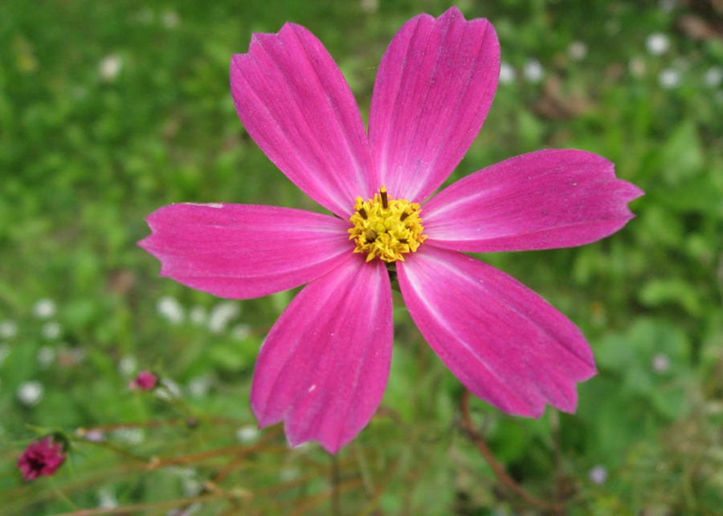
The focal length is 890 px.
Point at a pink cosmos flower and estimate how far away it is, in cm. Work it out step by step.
Pixel: (393, 232)
Endpoints: (236, 107), (590, 348)
Apparent size = sqrt((590 - 236)**2 + (348 - 107)**2) = 428 px
True size ~ 6.5 cm
Distance = focal length * true size / apparent size = 890 * 6.5 / 428 = 13.5 cm
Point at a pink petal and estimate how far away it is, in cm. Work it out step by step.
Pixel: (531, 205)
Endpoints: (423, 221), (639, 188)
Apparent size = sqrt((639 - 423)**2 + (221 - 188)**2) = 219 px
True size ~ 3.3 cm
Distance = focal length * true size / apparent size = 890 * 3.3 / 219 = 13.4 cm
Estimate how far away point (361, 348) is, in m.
0.13
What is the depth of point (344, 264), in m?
0.14
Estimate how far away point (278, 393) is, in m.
0.12
